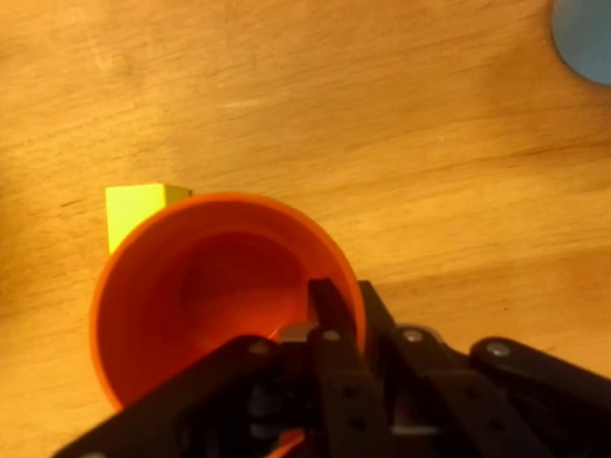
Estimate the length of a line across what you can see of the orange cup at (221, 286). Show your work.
Real span ≈ 8.0 cm
Endpoints: (91, 319), (343, 256)
Apparent span = √((343 - 91)² + (319 - 256)²) = 260 px
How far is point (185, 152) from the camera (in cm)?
25.6
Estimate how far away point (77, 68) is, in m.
0.262
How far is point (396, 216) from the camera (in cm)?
24.4
